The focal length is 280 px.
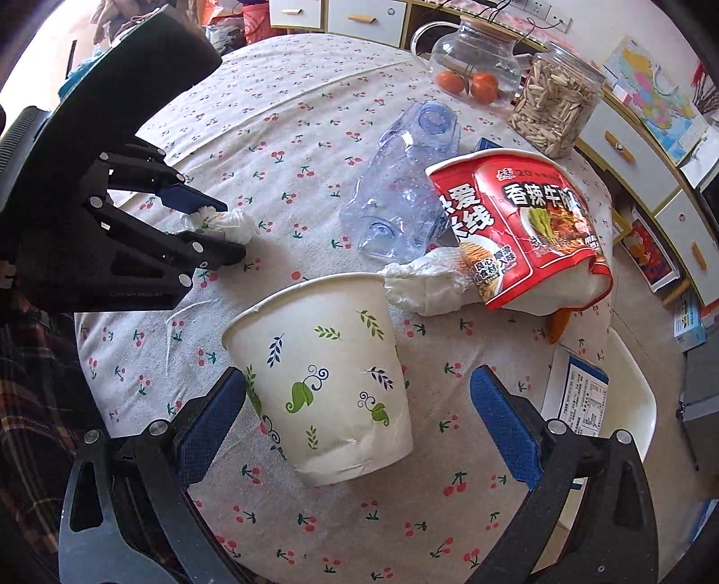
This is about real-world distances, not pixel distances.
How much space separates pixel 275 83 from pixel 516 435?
1.388ft

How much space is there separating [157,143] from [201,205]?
0.187 m

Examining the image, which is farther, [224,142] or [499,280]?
[224,142]

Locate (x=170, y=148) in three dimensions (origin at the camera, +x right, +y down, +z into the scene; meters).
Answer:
(-0.207, -0.158, 0.220)

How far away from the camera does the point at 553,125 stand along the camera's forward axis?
23.7cm

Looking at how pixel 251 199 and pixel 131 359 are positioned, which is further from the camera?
pixel 251 199

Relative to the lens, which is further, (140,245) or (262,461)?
(262,461)

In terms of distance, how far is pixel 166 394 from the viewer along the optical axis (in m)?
0.132

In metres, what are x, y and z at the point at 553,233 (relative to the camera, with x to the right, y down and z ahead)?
(0.102, -0.031, 0.117)

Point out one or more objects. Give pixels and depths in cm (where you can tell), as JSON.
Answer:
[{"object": "glass teapot", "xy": [471, 58]}, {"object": "white bin", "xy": [629, 404]}, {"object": "seed jar", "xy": [557, 108], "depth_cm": 21.5}, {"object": "white paper cup", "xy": [327, 382], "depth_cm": 9.9}]

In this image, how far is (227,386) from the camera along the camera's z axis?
9.3cm

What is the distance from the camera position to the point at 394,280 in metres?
0.151

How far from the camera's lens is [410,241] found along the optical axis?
165 millimetres

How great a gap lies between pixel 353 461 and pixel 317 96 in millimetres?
345

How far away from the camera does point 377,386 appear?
0.104 meters

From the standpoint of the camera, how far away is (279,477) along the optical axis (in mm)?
121

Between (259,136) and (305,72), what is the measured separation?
0.176m

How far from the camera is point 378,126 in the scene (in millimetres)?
249
